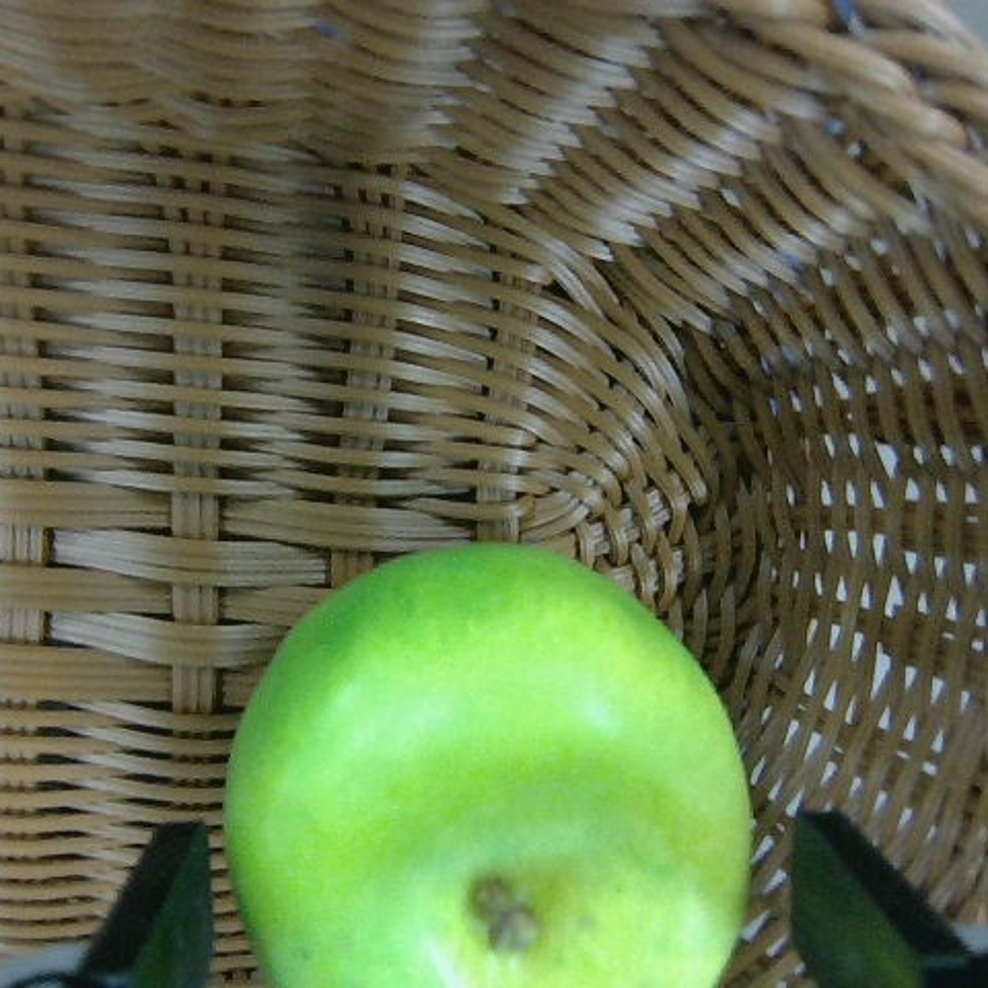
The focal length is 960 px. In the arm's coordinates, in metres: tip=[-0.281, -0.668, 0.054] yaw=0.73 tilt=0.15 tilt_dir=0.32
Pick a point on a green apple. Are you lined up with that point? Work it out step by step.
Green apple: at (486, 772)
Where the gripper would land: (494, 838)
Offset right in the image ≈ -0.005 m
Offset up in the image ≈ 0.022 m
Image right, in the arm's axes = (cos(yaw), sin(yaw)) = (cos(0.73), sin(0.73)) = (0.745, 0.667)
Image up, in the arm's axes = (-sin(yaw), cos(yaw)) = (-0.667, 0.745)
Move = offset right × image right + offset up × image up = -0.005 × (0.745, 0.667) + 0.022 × (-0.667, 0.745) = (-0.018, 0.013) m
New position = tip + move = (-0.281, -0.668) + (-0.018, 0.013) = (-0.299, -0.655) m
Length of the move = √((-0.018)² + 0.013²) = 0.022 m
Lined up (within 0.02 m)? 0.022 ≥ 0.02, so no
